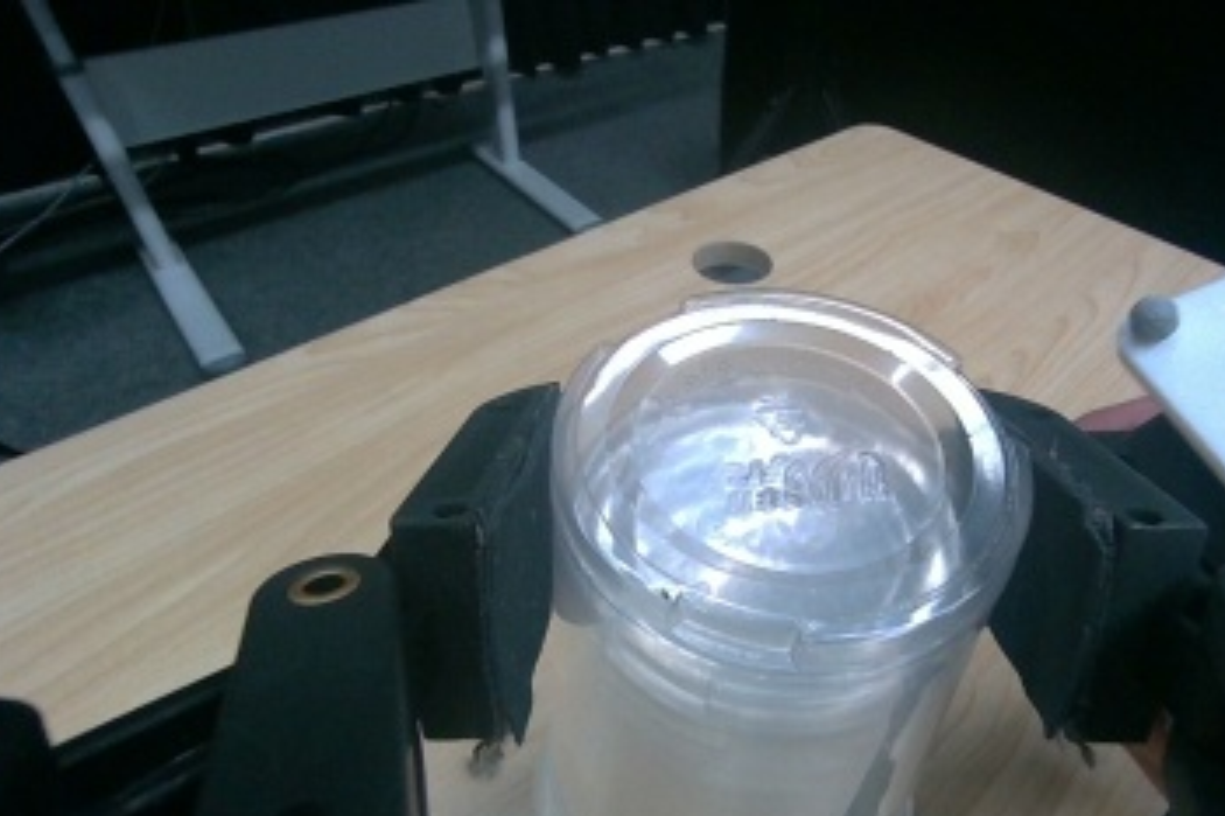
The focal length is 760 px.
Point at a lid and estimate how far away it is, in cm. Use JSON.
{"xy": [789, 478], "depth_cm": 9.0}
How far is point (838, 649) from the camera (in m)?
0.075
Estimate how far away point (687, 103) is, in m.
2.172
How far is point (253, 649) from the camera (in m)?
0.061
